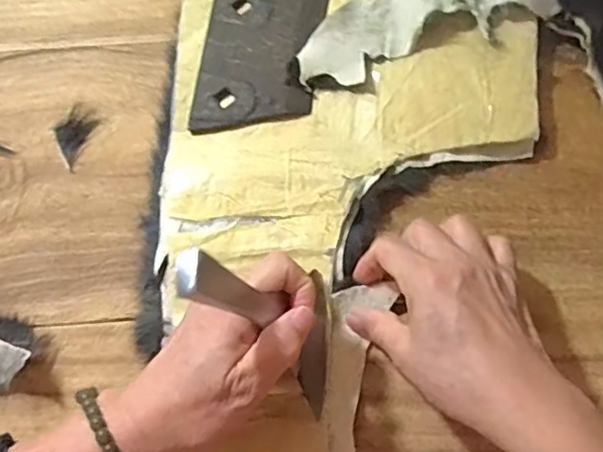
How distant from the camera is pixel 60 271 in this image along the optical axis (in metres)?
0.420

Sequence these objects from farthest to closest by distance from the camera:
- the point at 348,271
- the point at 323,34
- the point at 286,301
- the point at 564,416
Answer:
the point at 323,34, the point at 348,271, the point at 286,301, the point at 564,416

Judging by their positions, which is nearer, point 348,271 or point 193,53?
point 348,271

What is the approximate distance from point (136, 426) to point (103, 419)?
0.71 inches

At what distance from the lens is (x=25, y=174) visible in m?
0.438

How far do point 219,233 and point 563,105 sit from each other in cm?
27.3

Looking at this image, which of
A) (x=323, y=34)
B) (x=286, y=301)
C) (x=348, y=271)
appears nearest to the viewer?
(x=286, y=301)

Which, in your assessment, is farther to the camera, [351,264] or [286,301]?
[351,264]

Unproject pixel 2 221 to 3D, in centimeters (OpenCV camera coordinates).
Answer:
(-22.1, -0.4, 42.9)

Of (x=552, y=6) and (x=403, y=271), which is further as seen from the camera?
(x=552, y=6)

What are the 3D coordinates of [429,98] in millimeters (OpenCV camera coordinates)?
(93, -94, 435)

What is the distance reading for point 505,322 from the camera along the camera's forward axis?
12.69 inches

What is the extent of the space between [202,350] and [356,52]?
259mm

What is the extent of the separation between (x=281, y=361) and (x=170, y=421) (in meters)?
0.067

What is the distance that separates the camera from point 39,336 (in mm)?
398

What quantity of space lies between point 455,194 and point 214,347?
212 mm

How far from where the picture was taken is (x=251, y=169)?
0.422 meters

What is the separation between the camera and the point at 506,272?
1.162ft

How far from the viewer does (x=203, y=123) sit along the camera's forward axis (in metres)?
0.444

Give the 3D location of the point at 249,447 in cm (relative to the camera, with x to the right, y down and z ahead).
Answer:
(-3.3, 13.8, 37.2)

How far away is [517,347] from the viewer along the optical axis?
0.312m

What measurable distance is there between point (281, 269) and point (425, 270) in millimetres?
82

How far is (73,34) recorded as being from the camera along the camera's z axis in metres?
0.483
